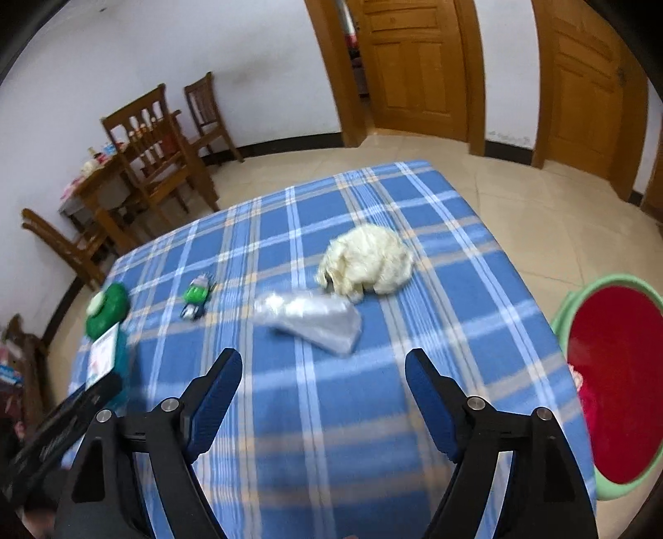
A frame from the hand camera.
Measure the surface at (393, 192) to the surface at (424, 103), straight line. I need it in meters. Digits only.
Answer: 1.8
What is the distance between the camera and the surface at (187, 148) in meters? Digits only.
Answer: 1.2
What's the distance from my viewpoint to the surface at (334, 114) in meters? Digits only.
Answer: 1.5
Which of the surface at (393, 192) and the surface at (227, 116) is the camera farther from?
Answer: surface at (227, 116)
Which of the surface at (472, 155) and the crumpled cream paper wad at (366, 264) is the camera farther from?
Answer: surface at (472, 155)
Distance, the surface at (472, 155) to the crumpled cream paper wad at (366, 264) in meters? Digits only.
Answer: 1.7
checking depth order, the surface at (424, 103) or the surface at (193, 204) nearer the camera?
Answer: surface at (424, 103)
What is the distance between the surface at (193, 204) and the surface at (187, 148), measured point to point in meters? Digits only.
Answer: 0.6
